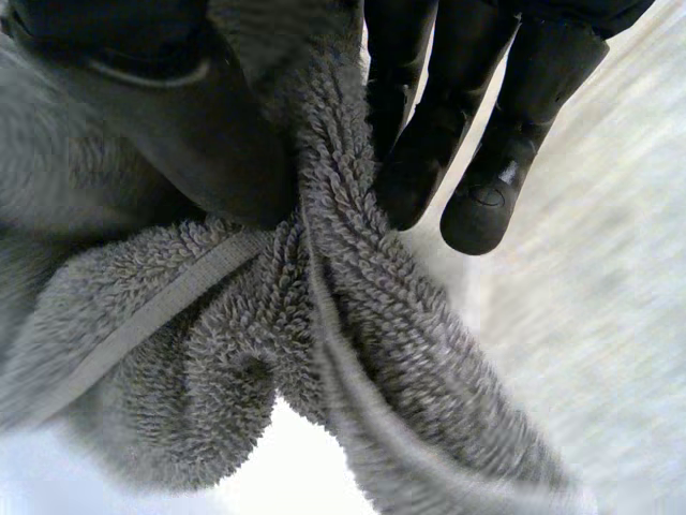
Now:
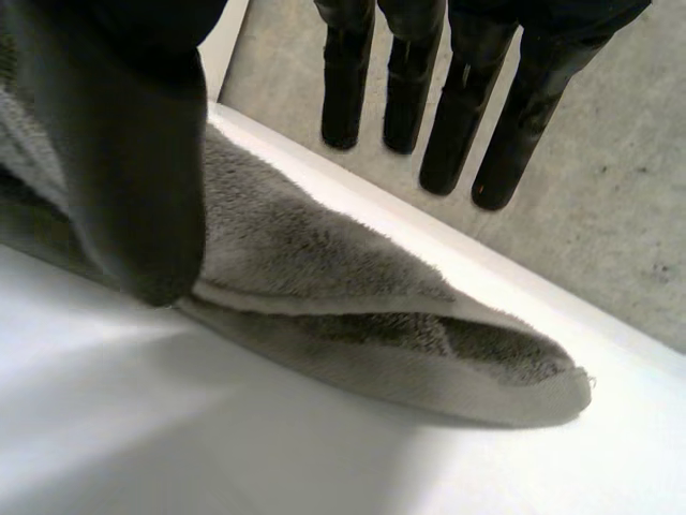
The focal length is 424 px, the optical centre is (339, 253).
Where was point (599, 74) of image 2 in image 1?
[445, 265]
